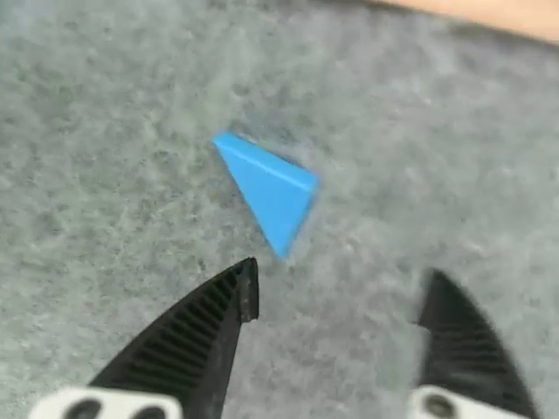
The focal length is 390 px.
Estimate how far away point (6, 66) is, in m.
0.119
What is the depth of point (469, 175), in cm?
13.4
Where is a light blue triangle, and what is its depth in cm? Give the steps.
Pixel: (271, 190)
Edge pixels: (244, 199), (300, 167)
Apparent size = √((300 − 244)² + (199 − 167)²) = 64 px
Real size ≈ 2.2 cm
Depth = focal length × real size ÷ apparent size = 390 × 2.2 ÷ 64 = 13.4 cm
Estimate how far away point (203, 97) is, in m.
0.123
